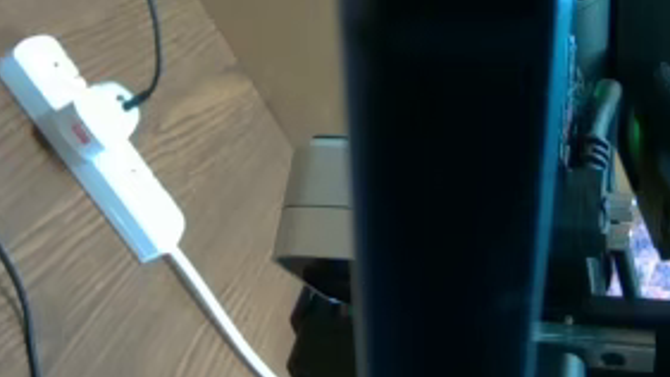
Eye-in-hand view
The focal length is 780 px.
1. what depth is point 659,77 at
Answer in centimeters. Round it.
23 centimeters
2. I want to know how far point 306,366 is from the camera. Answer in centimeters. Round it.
21 centimeters
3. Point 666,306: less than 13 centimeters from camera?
No
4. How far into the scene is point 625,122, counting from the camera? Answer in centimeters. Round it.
24 centimeters
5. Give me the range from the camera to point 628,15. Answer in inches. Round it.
9 inches
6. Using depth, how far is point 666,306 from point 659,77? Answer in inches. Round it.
3 inches
